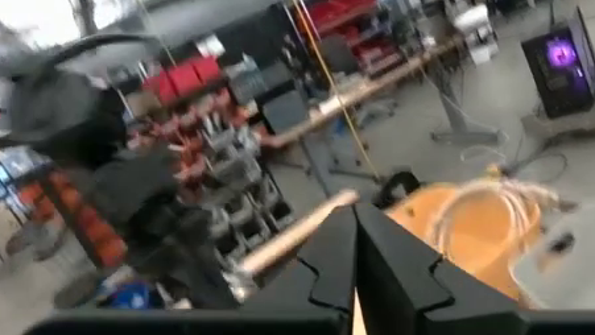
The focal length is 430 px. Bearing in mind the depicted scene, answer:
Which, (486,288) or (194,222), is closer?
(486,288)

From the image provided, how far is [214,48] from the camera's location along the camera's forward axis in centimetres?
439.0

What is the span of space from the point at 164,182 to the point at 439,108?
403.8 cm

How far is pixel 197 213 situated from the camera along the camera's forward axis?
1.220ft

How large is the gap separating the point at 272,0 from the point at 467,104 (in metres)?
2.28

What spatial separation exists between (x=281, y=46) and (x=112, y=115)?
4.33m

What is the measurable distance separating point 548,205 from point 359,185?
2890 mm

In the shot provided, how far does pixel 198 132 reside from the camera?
235.9 cm

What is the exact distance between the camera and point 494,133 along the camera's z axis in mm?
2947

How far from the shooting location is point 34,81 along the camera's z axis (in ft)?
1.04

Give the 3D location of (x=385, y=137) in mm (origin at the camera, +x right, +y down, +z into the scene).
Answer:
(854, -289, 4107)

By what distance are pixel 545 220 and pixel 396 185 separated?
1.253 feet

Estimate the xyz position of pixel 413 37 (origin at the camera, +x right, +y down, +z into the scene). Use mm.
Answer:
(839, -940, 3024)

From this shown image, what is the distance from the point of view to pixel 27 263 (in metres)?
5.36

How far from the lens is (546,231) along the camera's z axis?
444 millimetres

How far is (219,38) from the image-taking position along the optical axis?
4400 millimetres

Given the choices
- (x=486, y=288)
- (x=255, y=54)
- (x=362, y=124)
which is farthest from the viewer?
(x=362, y=124)

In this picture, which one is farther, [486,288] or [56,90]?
[56,90]

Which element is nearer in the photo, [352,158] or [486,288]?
[486,288]

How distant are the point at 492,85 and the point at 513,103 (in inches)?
26.93

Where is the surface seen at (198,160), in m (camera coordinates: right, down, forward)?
(-0.543, -0.042, 2.366)

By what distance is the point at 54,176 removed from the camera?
2489mm

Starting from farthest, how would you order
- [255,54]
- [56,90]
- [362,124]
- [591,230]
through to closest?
[362,124] → [255,54] → [591,230] → [56,90]
